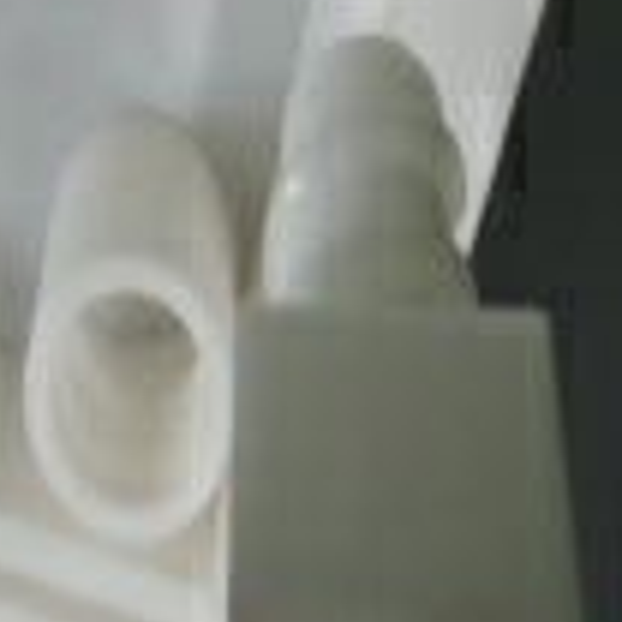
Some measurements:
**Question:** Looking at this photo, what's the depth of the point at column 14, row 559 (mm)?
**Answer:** 172 mm

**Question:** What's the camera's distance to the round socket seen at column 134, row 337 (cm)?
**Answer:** 18.4 cm

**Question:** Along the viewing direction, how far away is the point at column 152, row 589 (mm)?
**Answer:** 177 mm

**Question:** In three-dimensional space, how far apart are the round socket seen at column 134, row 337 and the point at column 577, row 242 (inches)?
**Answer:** 3.5 in

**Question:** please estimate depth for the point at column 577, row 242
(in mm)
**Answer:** 188 mm

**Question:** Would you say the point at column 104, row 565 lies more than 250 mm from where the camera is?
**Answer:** Nope

